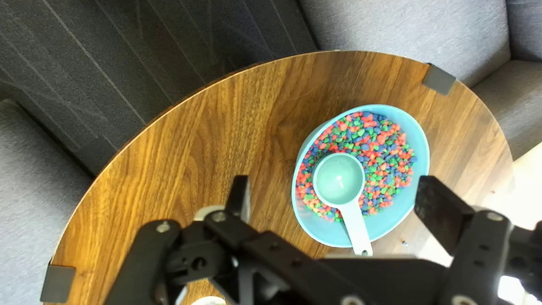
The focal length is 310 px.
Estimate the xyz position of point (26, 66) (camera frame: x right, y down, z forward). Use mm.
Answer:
(-778, -275, 982)

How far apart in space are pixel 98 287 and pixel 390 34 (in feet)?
3.546

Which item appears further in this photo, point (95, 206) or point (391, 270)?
point (95, 206)

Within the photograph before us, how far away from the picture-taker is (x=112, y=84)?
105.7cm

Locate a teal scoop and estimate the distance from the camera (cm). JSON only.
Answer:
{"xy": [338, 177], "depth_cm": 36.3}

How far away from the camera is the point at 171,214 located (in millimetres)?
366

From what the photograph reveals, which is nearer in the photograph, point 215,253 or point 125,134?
point 215,253

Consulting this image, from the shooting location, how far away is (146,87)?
1.088 metres

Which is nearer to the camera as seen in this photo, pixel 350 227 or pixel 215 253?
pixel 215 253

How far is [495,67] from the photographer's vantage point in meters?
1.273

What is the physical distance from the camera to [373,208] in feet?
1.318

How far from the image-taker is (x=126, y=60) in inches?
41.08

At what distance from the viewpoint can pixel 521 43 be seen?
1.238m

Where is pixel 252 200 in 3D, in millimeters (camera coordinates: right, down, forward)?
(-26, 59, 392)

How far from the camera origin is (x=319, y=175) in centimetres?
35.7

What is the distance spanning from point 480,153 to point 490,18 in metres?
0.984

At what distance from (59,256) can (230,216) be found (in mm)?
330

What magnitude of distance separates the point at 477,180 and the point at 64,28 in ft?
3.824
